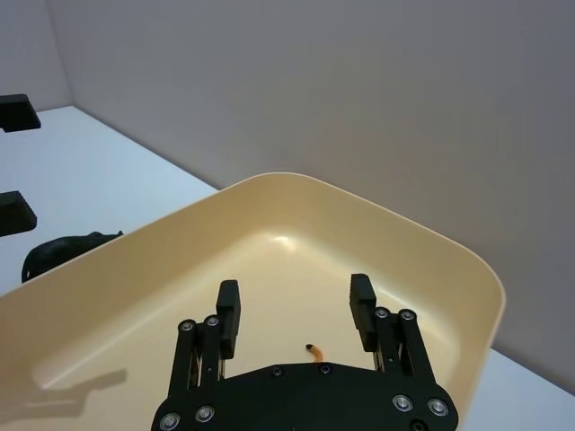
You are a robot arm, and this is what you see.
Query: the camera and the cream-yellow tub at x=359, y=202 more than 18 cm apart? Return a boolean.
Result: true
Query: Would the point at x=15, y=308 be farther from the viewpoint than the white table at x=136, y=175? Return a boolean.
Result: false
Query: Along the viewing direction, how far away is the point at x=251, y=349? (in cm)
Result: 29.0 cm
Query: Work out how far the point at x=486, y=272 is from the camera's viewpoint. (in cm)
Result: 27.1 cm
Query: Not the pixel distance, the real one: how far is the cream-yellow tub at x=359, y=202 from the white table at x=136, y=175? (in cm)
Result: 33.8 cm
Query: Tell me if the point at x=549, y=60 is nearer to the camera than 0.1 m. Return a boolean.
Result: false
